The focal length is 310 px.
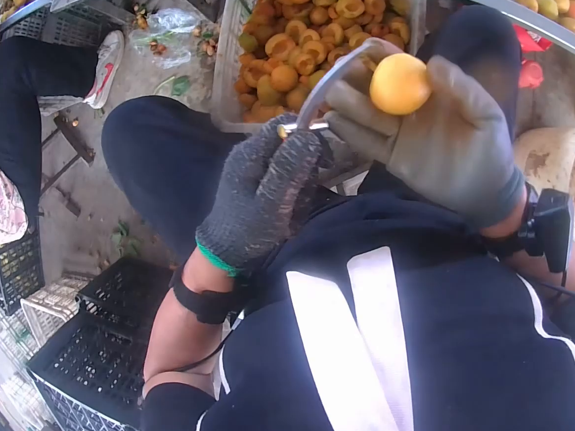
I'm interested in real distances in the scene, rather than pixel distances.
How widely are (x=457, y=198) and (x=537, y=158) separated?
0.60m

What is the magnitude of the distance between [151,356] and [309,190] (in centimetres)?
24.9

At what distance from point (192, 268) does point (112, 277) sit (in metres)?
0.80

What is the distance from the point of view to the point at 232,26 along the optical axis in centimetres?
48.7

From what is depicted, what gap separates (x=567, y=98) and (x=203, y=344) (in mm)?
1178

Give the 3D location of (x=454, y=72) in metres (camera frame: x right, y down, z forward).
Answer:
(0.103, -0.093, 0.158)

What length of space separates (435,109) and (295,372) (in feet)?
0.67

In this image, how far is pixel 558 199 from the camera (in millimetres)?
156

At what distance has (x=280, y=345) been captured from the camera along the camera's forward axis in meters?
0.19

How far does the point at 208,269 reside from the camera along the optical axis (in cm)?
25.0

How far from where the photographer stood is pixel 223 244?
9.16 inches

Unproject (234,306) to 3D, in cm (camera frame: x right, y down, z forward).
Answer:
(-5.4, 8.8, 28.6)

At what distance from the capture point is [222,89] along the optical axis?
514 mm

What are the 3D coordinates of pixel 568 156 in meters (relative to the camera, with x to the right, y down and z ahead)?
(0.584, -0.131, 0.428)

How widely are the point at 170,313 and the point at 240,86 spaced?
1.466 ft

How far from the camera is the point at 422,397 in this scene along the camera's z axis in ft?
0.41

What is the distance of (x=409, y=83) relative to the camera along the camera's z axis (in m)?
0.17

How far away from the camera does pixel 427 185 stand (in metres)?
0.21
